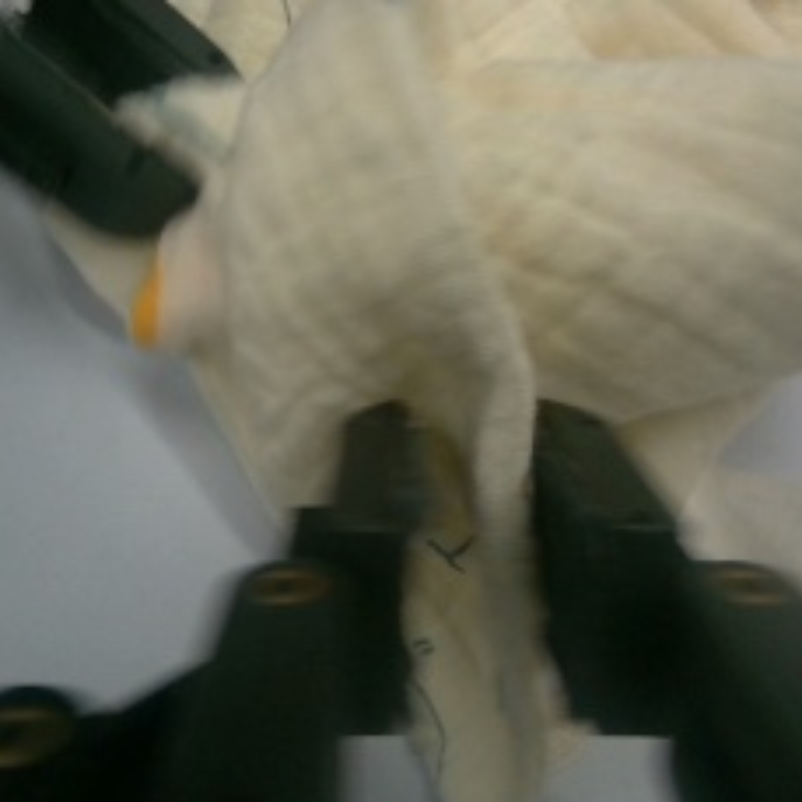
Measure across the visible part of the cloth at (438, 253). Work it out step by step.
Real span ~ 10.3 cm
Edges: (217, 85), (710, 461)
Span in pixels = sqrt((710 - 217)**2 + (461 - 85)**2) = 620 px
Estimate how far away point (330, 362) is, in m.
0.100
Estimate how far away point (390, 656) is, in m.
0.072
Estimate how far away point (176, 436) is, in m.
0.152
